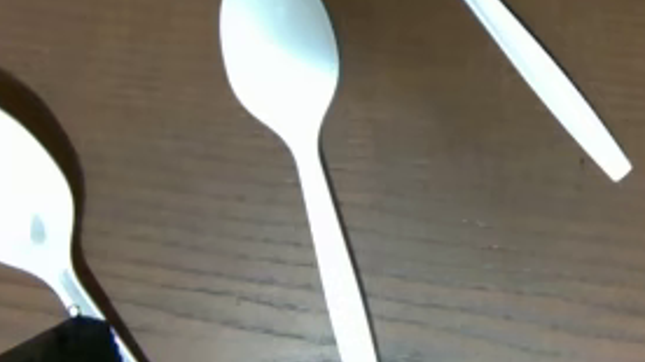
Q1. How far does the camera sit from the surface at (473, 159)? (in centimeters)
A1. 25.7 centimeters from the camera.

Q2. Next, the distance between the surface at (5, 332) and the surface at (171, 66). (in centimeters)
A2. approx 10.3 centimeters

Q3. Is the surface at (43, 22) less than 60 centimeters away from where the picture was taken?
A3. Yes

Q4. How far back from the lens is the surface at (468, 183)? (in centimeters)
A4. It's 25.8 centimeters away.

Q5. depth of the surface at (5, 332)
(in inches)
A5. Roughly 11.0 inches.

